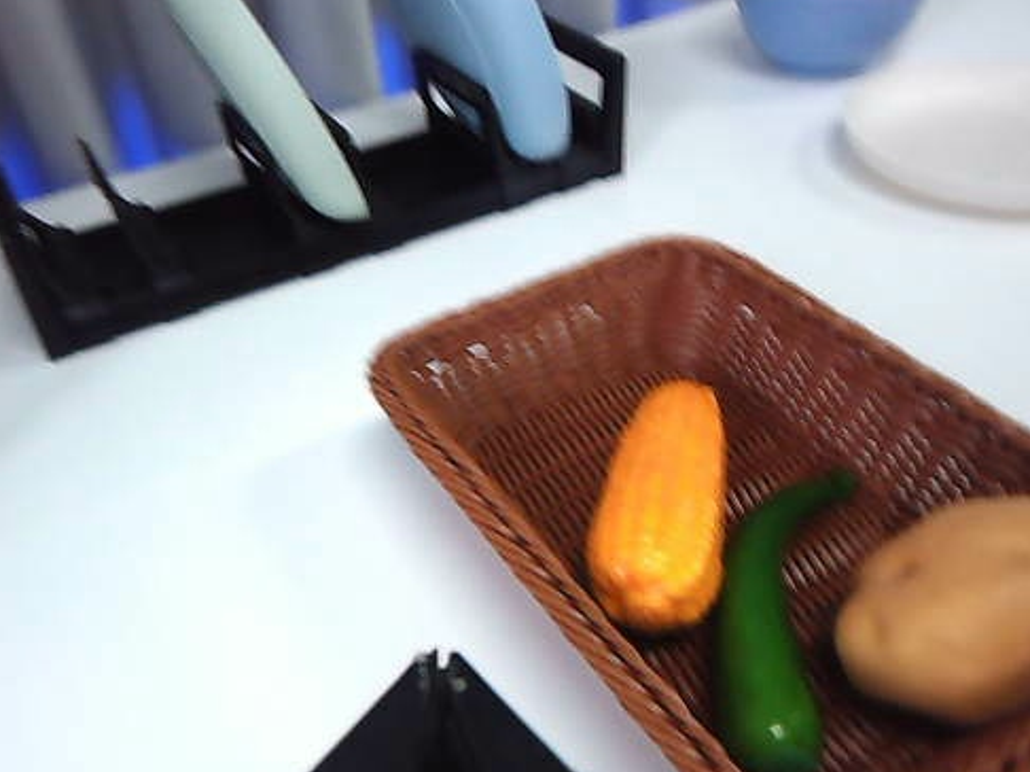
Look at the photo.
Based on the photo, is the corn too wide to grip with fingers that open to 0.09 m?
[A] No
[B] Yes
[A]

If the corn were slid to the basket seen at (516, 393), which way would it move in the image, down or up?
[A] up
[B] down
[A]

